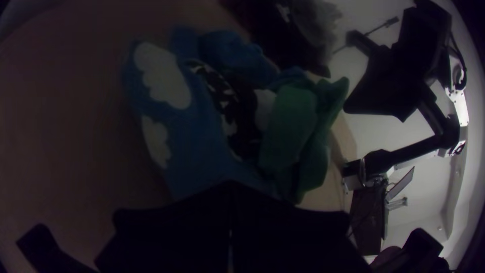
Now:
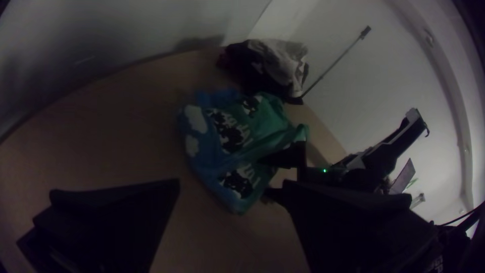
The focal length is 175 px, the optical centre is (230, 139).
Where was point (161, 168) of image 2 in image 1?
[88, 175]
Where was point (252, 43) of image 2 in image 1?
out of view
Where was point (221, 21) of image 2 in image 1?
out of view
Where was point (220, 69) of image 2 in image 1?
[223, 8]
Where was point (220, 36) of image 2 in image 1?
out of view
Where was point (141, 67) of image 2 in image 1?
out of view
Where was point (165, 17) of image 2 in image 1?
out of view
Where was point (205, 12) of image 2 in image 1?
out of view
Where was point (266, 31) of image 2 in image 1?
out of view
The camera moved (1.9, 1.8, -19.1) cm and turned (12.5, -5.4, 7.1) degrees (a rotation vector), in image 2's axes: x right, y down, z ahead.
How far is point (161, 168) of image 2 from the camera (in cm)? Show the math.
Same point in image 1: (88, 175)
Lens distortion: too large to triangulate
Depth ≈ 30.5 cm
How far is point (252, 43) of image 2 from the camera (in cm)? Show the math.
Same point in image 1: out of view, so can't triangulate
Depth ≈ 46.8 cm
